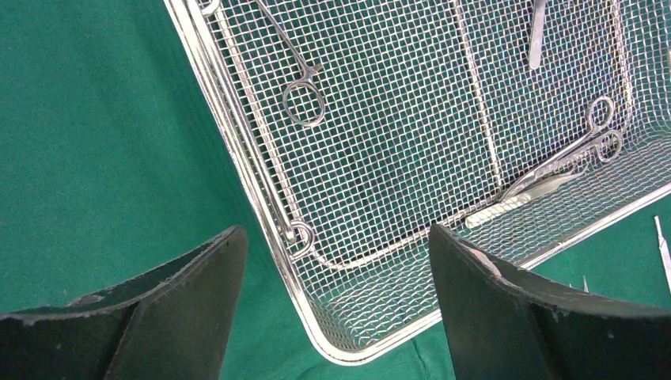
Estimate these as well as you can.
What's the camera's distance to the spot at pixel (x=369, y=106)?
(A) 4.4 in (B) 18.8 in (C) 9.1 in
(C)
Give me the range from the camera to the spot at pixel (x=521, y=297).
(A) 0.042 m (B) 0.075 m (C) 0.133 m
(B)
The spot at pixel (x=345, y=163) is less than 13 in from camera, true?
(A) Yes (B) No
(A)
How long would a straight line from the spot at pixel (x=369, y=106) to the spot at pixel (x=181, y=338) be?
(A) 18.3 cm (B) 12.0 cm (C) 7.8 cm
(A)
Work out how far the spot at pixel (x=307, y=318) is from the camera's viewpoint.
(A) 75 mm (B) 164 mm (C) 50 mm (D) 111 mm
(B)
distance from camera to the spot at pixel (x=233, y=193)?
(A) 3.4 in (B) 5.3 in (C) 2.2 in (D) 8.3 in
(D)
